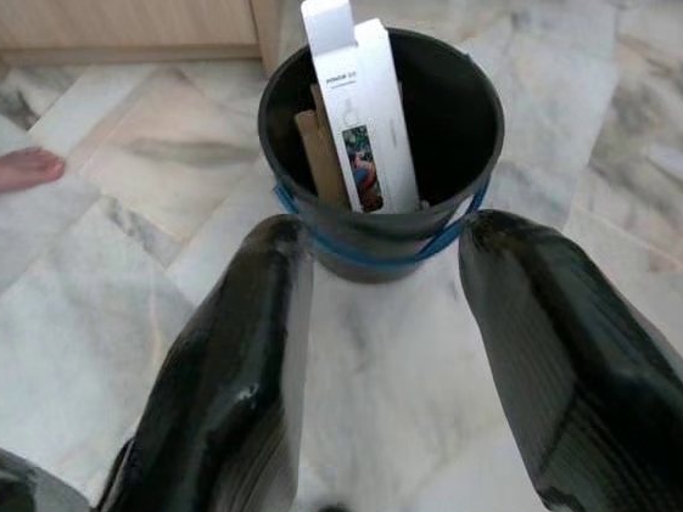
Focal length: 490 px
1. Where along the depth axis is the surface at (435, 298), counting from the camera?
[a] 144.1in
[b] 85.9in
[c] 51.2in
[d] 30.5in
[d] 30.5in
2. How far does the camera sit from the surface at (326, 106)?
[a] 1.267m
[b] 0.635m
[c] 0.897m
[b] 0.635m
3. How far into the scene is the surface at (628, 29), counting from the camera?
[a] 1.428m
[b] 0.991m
[b] 0.991m
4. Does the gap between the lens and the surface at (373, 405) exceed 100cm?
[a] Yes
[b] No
[b] No
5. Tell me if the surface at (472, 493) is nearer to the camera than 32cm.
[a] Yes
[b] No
[b] No
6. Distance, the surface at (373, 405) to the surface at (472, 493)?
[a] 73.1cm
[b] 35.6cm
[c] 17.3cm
[c] 17.3cm
